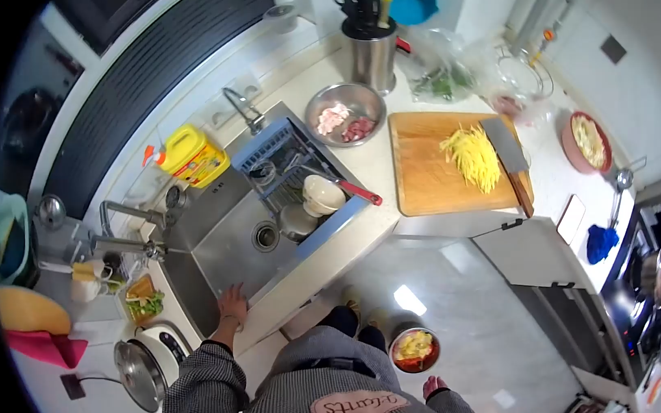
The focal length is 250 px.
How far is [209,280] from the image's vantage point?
0.874 m

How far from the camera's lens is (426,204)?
56.5 centimetres

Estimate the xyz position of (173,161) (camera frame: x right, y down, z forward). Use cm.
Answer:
(-40.8, -11.5, 54.3)

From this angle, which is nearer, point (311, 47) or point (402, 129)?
point (402, 129)

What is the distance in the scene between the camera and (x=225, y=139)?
2.444 ft

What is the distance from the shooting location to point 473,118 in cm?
60.6

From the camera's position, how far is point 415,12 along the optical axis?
566 mm

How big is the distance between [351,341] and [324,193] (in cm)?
45.6

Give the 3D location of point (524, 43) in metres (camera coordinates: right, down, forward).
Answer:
(0.728, -0.670, 0.605)

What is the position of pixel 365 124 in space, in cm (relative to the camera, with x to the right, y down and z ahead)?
(8.8, -21.9, 63.9)

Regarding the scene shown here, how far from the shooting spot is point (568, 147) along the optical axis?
538 millimetres

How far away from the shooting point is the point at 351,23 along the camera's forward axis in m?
0.472

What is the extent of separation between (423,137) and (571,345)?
4.567ft

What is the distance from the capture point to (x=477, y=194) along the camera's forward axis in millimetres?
548

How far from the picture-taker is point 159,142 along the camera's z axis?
2.046ft

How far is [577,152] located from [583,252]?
355mm

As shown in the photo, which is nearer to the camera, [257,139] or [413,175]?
[413,175]

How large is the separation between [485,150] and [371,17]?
1.489 feet

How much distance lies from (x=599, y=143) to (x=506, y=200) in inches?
18.54

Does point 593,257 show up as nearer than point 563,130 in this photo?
Yes

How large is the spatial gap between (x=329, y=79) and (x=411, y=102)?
0.273 metres
